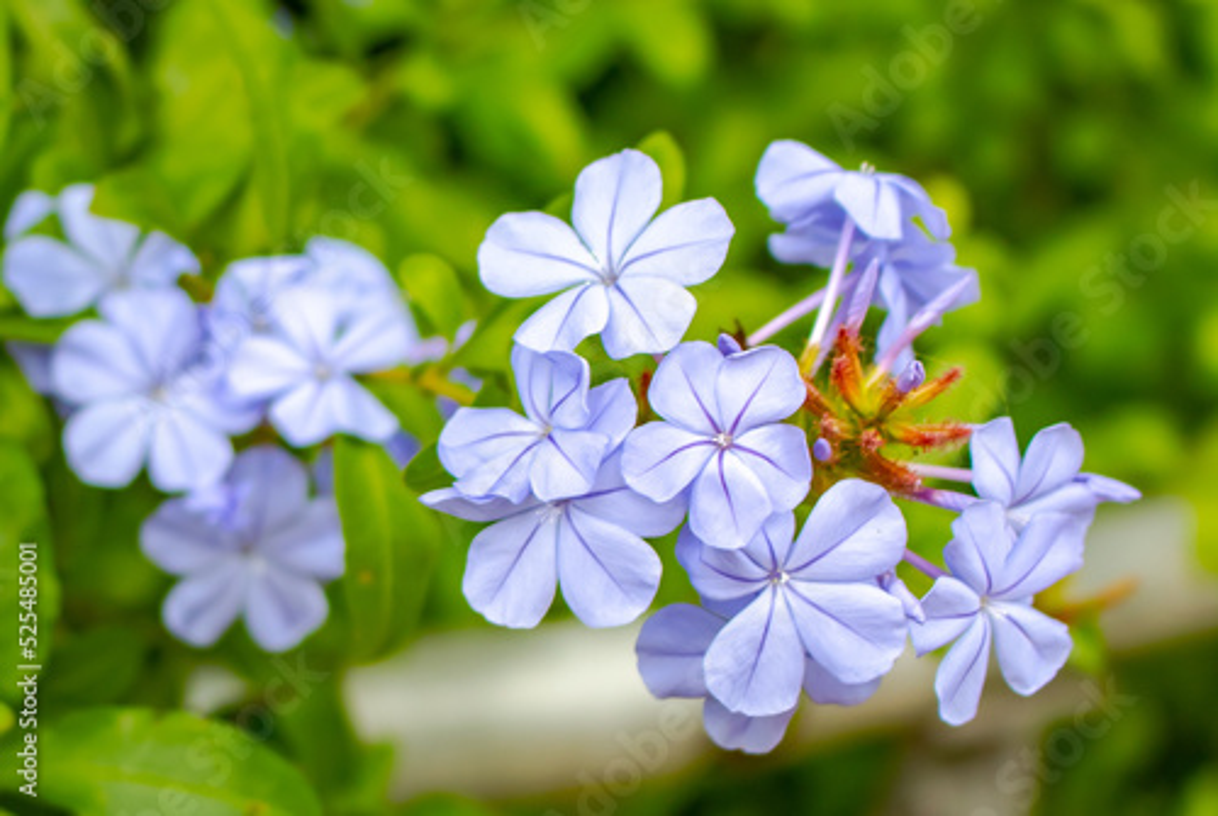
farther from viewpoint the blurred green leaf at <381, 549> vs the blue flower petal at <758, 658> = blurred green leaf
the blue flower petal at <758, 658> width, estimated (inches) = 0.4
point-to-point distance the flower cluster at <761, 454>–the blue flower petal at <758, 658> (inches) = 1.0
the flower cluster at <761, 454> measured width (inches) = 3.3
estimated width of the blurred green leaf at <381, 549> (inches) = 0.5
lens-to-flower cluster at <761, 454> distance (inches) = 9.7
